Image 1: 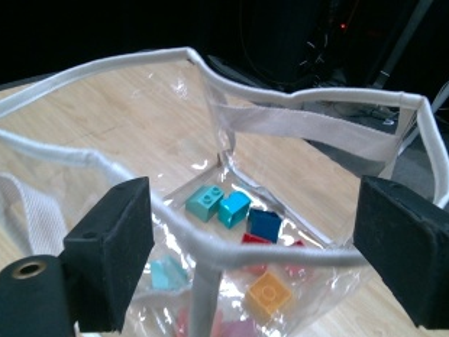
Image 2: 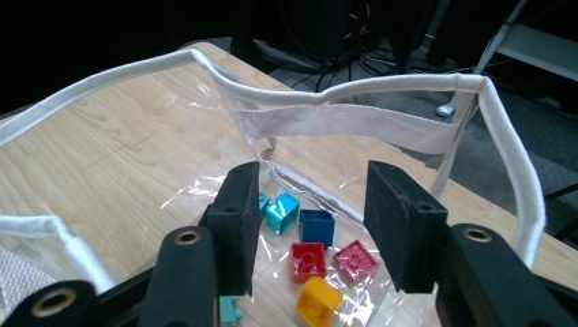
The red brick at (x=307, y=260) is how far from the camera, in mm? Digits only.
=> 284
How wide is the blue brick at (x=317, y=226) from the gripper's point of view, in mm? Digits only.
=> 33
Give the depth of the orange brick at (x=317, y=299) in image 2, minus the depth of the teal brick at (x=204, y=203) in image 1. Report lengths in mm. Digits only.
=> -104
